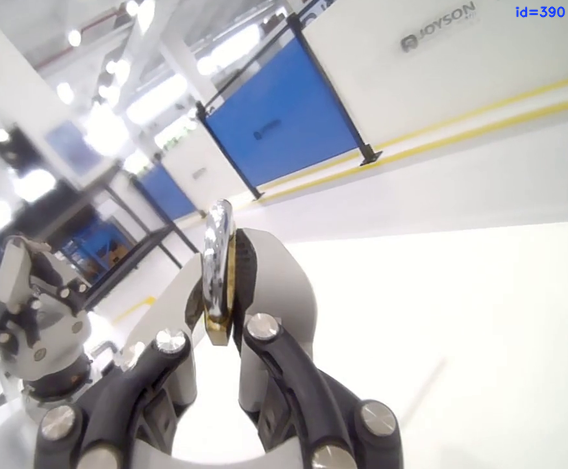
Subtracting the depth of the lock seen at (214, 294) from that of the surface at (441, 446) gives 0.6 ft.
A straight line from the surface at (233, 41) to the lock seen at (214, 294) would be 19.5 ft long.
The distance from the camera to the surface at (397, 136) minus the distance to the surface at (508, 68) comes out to 2.0 ft.
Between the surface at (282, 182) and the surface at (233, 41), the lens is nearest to the surface at (282, 182).
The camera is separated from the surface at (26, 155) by 7.8 ft.
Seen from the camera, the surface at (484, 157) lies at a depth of 5.8 ft.
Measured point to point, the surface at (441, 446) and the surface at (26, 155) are 10.8 ft apart.
